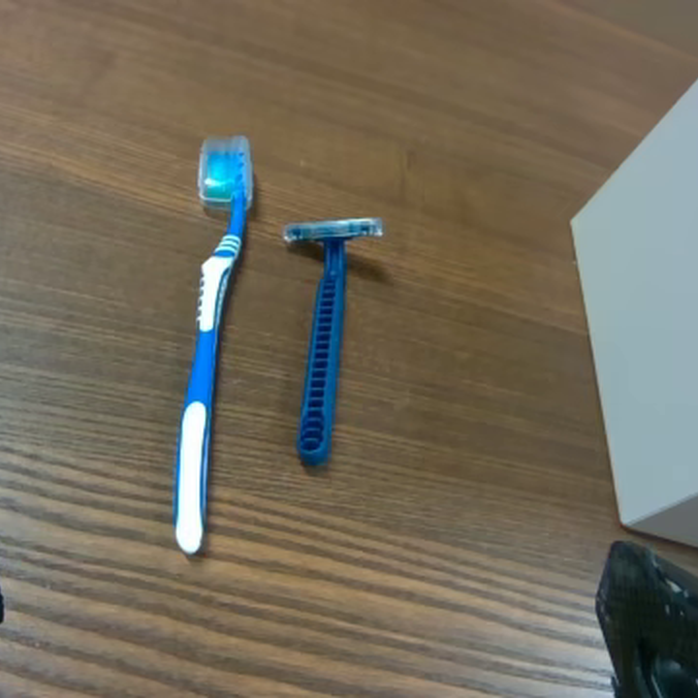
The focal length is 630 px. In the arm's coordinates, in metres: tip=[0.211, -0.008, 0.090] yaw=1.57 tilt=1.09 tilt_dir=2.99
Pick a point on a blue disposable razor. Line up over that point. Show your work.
Blue disposable razor: at (328, 231)
Spot straight below the gripper: (189, 672)
Error right in the image ≈ 0.039 m
Error up in the image ≈ 0.174 m
Image right, in the arm's axes = (cos(yaw), sin(yaw)) = (cos(1.57), sin(1.57)) = (0.001, 1.000)
Image up, in the arm's axes = (-sin(yaw), cos(yaw)) = (-1.000, 0.001)
Move = error right * image right + error up * image up = 0.039 * (0.001, 1.000) + 0.174 * (-1.000, 0.001) = (-0.174, 0.039) m
Target = tip + move = (0.211, -0.008) + (-0.174, 0.039) = (0.037, 0.031) m
Length of the move = sqrt((-0.174)^2 + 0.039^2) = 0.178 m
Already lined up (within 0.02 m)? 0.178 >= 0.02, so no
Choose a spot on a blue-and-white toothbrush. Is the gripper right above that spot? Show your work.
Blue-and-white toothbrush: at (225, 171)
Spot straight below the gripper: (189, 672)
Error right in the image ≈ -0.008 m, after correcting for the viewing angle (in raw pixels, the point is right of the landing spot)
Error up in the image ≈ 0.200 m
Image right, in the arm's axes = (cos(yaw), sin(yaw)) = (cos(1.57), sin(1.57)) = (0.001, 1.000)
Image up, in the arm's axes = (-sin(yaw), cos(yaw)) = (-1.000, 0.001)
Move = error right * image right + error up * image up = -0.008 * (0.001, 1.000) + 0.200 * (-1.000, 0.001) = (-0.200, -0.008) m
Target = tip + move = (0.211, -0.008) + (-0.200, -0.008) = (0.011, -0.016) m
Length of the move = sqrt((-0.200)^2 + (-0.008)^2) = 0.200 m
Lined up (within 0.02 m)? 0.200 >= 0.02, so no
